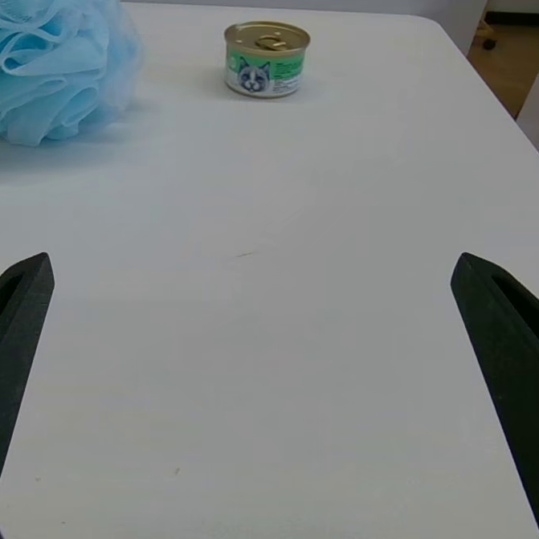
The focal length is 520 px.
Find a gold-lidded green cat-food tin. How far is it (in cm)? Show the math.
Pixel: (266, 58)
Endpoints: (226, 59), (304, 59)
Span in pixels = 304 - 226 = 78 px
True span: about 6.9 cm
Distance from the camera = focal length * true span / span in pixels = 520 * 6.9 / 78 = 46.0 cm
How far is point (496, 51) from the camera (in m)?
2.46
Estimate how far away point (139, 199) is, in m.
0.36
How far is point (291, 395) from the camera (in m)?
0.26
